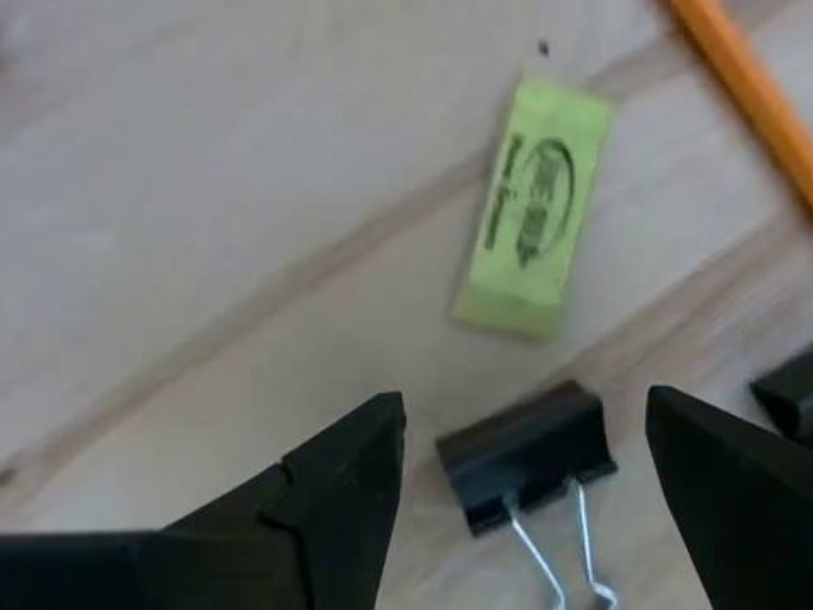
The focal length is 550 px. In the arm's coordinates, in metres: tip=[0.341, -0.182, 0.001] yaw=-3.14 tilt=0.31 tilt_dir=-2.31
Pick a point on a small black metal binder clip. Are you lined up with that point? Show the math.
Small black metal binder clip: at (529, 458)
Going straight down, the gripper lands at: (522, 406)
Gap right in the picture ~ 0.001 m
Gap up in the picture ~ -0.009 m
Picture right, in the arm's axes = (cos(yaw), sin(yaw)) = (cos(-3.14), sin(-3.14)) = (-1.000, -0.002)
Picture up, in the arm's axes = (-sin(yaw), cos(yaw)) = (0.002, -1.000)
Move = gap right * picture right + gap up * picture up = 0.001 * (-1.000, -0.002) + (-0.009) * (0.002, -1.000) = (-0.001, 0.009) m
Target = tip + move = (0.341, -0.182) + (-0.001, 0.009) = (0.340, -0.173) m
Distance to move = sqrt((-0.001)**2 + 0.009**2) = 0.009 m
Lined up (within 0.02 m)? 0.009 < 0.02, so yes
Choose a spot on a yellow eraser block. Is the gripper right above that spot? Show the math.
Yellow eraser block: at (530, 205)
Going straight down, the gripper lands at: (522, 406)
Gap right in the picture ~ 0.002 m
Gap up in the picture ~ 0.039 m
Picture right, in the arm's axes = (cos(yaw), sin(yaw)) = (cos(-3.14), sin(-3.14)) = (-1.000, -0.002)
Picture up, in the arm's axes = (-sin(yaw), cos(yaw)) = (0.002, -1.000)
Move = gap right * picture right + gap up * picture up = 0.002 * (-1.000, -0.002) + 0.039 * (0.002, -1.000) = (-0.002, -0.039) m
Target = tip + move = (0.341, -0.182) + (-0.002, -0.039) = (0.339, -0.221) m
Distance to move = sqrt((-0.002)**2 + (-0.039)**2) = 0.039 m
Lined up (within 0.02 m)? 0.039 >= 0.02, so no
